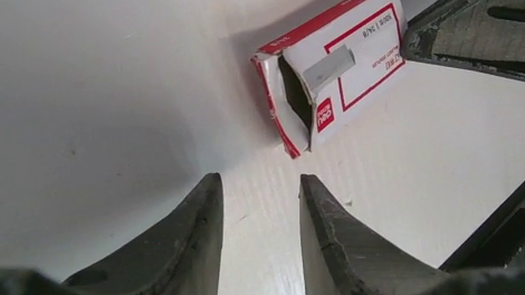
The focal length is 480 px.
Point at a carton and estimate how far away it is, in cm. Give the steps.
Position in the image: (334, 67)
Edges: (313, 19), (364, 109)
Apparent size = √((364 − 313)² + (109 − 19)²) = 103 px
Real size ≈ 4.0 cm
Distance from the camera = focal length × real size / apparent size = 480 × 4.0 / 103 = 18.6 cm
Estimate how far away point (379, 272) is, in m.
0.076
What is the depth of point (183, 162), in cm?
15.2
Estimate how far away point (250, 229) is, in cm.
17.2
